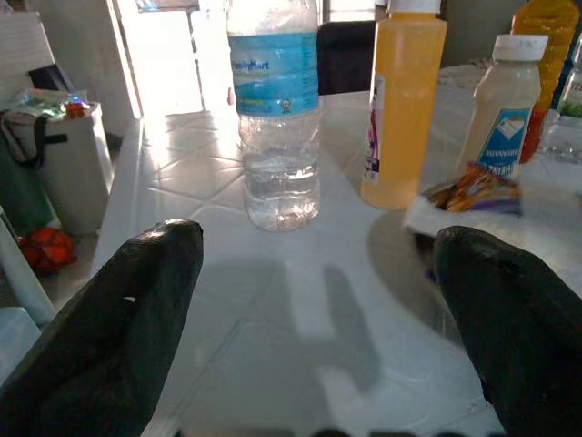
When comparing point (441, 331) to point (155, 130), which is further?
point (155, 130)

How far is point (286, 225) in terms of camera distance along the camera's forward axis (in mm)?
294

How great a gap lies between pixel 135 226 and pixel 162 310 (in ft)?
0.87

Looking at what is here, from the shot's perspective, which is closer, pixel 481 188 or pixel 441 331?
pixel 441 331

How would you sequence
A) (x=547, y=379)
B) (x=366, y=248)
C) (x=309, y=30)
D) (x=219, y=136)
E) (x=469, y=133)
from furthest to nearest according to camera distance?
(x=219, y=136)
(x=469, y=133)
(x=366, y=248)
(x=309, y=30)
(x=547, y=379)

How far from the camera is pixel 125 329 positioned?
0.192ft

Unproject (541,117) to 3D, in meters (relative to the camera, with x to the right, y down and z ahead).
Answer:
(0.266, -0.107, 0.392)

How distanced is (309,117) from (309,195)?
6.3cm

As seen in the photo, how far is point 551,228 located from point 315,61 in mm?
176

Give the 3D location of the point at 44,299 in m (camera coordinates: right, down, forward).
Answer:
(-0.735, 0.244, 1.068)

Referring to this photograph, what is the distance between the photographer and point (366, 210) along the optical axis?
32.6 cm

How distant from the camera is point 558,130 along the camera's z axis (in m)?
0.42

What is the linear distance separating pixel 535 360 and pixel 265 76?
0.704 ft

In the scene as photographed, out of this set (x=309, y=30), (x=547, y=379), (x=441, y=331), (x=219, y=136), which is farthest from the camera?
(x=219, y=136)

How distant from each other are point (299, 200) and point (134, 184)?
0.677ft

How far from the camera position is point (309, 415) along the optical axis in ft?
0.53

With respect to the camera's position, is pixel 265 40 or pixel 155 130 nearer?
pixel 265 40

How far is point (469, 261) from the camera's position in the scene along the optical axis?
82 millimetres

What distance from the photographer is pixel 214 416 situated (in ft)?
0.53

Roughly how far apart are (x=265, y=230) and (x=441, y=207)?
136 mm

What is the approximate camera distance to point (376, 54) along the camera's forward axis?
281 millimetres

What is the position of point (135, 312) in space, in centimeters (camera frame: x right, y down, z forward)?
(-2.7, 1.6, 6.1)

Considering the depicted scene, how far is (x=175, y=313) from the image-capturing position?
0.08 m
